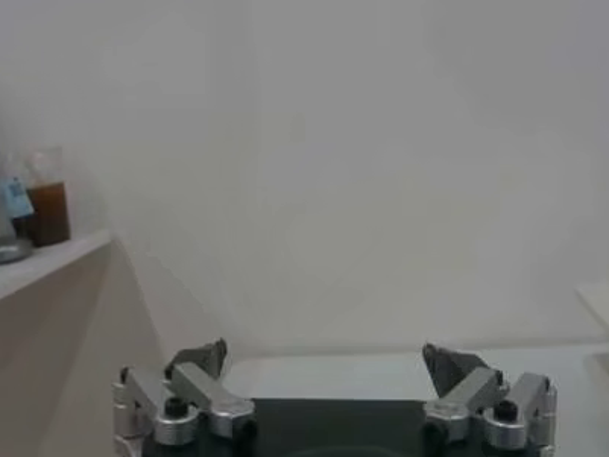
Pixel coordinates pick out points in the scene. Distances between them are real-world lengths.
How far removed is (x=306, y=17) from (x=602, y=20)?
0.337m

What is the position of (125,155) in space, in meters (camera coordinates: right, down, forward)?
(-0.250, -0.102, 0.697)

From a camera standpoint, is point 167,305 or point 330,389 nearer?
point 330,389

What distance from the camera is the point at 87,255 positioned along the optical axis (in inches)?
29.31

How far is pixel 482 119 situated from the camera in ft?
1.960

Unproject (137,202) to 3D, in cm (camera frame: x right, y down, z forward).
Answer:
(-23.7, -3.7, 71.0)

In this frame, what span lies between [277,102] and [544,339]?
1.502 feet

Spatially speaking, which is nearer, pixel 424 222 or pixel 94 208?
pixel 424 222

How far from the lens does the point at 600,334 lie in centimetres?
62.2

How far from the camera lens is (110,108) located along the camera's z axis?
2.250ft

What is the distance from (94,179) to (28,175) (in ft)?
0.290

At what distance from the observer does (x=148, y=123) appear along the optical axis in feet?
2.233

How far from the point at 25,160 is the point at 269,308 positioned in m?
0.379

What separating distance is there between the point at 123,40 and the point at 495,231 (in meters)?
0.543

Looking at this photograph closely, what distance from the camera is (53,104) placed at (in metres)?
0.701

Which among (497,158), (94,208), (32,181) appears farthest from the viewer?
(94,208)

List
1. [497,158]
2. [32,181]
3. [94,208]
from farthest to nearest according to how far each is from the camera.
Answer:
[94,208] → [32,181] → [497,158]

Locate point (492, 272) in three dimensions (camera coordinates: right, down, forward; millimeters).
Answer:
(240, 56, 634)

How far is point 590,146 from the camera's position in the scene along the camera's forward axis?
58.2 centimetres

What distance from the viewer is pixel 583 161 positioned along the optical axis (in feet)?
1.924

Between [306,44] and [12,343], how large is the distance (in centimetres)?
66.1

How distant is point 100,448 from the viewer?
2.699 ft
